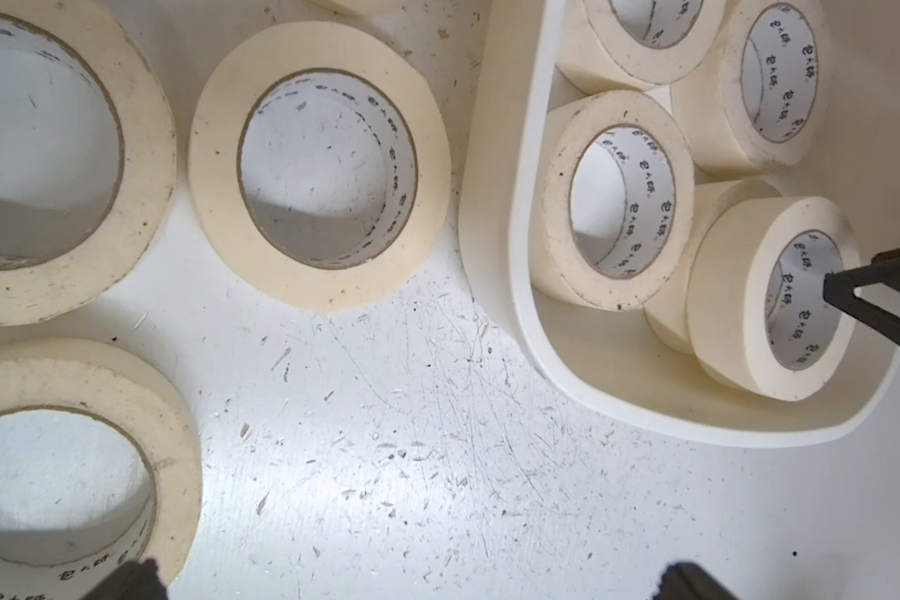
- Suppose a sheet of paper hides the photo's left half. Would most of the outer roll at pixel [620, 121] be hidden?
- no
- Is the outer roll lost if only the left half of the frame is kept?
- yes
